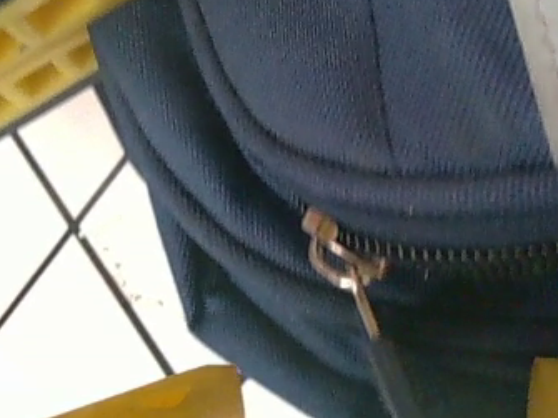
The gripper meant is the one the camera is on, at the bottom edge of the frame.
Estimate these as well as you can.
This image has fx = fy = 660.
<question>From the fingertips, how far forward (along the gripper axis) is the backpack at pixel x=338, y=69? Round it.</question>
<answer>3 centimeters</answer>
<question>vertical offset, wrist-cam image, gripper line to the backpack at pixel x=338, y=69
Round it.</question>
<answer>up by 4 centimeters</answer>
